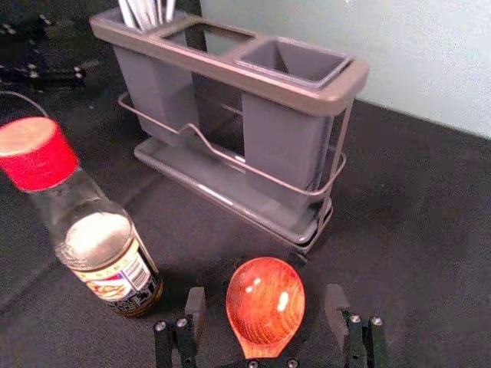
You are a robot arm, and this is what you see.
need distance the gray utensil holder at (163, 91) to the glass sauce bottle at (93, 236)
~156 millimeters
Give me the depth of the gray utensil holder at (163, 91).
~279 millimeters
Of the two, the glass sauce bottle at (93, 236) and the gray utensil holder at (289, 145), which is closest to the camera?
The glass sauce bottle
